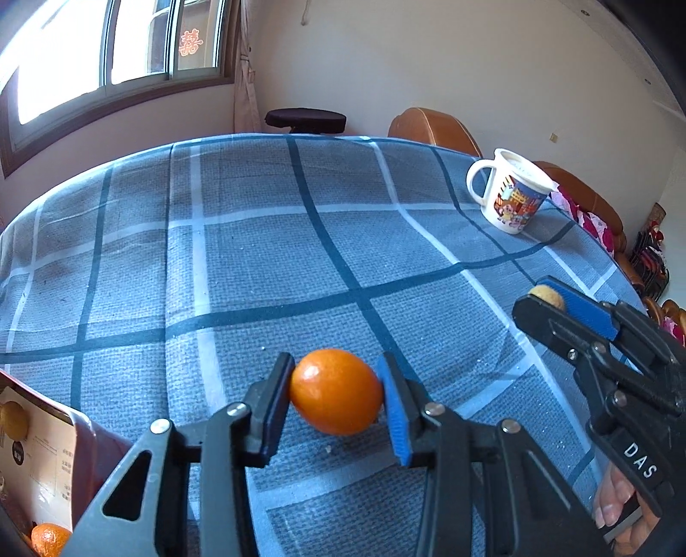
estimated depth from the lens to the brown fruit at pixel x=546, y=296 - 9.8 centimeters
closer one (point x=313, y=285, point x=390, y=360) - point x=390, y=360
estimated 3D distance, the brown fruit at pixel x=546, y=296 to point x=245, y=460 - 14.3 centimeters
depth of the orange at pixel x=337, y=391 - 9.2 centimeters
